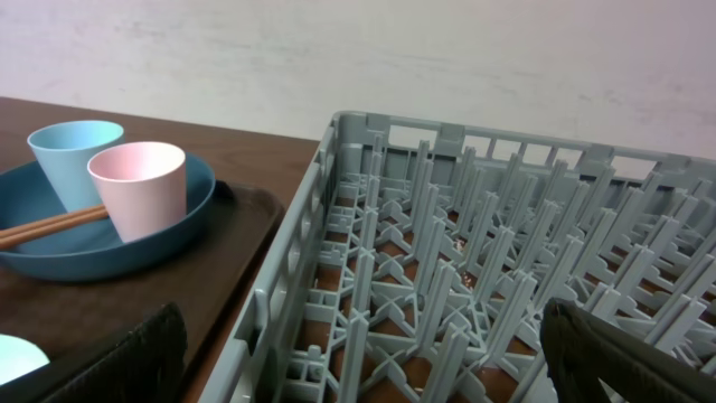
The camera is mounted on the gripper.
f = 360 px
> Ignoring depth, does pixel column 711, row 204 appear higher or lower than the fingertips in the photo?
higher
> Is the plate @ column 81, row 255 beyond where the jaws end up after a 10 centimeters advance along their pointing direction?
yep
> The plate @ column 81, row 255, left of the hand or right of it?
left
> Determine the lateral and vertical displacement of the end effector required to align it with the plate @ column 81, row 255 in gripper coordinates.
20.5 centimeters left; 7.8 centimeters down
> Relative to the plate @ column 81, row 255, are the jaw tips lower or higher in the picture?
lower
